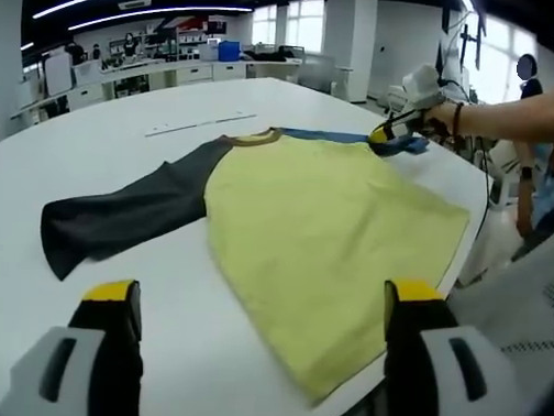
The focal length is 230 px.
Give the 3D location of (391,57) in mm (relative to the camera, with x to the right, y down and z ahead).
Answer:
(2468, -3003, 3627)

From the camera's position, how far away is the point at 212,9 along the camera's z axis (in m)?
4.394

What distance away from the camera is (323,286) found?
0.689ft

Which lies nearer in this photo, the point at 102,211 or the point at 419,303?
the point at 419,303

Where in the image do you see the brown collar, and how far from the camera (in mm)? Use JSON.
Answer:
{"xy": [253, 138], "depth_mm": 446}

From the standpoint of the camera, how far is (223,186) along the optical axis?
321 mm

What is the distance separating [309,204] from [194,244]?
0.154 metres

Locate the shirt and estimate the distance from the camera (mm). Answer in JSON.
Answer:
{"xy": [328, 236], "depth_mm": 261}

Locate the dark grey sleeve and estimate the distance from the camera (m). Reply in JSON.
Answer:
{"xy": [117, 220], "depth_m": 0.237}

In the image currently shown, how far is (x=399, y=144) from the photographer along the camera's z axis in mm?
487

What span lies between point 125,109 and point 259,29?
656.0 centimetres

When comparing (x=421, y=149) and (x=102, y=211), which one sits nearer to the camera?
(x=102, y=211)

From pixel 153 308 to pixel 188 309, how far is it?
0.033 m

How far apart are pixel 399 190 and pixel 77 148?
0.714 m

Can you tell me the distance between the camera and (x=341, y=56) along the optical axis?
11.568ft

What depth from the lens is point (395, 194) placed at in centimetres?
33.7

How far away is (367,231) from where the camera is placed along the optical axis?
273mm

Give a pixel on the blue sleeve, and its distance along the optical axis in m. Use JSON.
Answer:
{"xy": [338, 137], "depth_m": 0.498}

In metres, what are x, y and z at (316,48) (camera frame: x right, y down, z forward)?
(0.959, -3.546, 4.306)

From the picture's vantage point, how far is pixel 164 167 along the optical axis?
340 mm

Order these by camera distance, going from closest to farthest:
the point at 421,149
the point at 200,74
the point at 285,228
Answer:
the point at 285,228, the point at 421,149, the point at 200,74
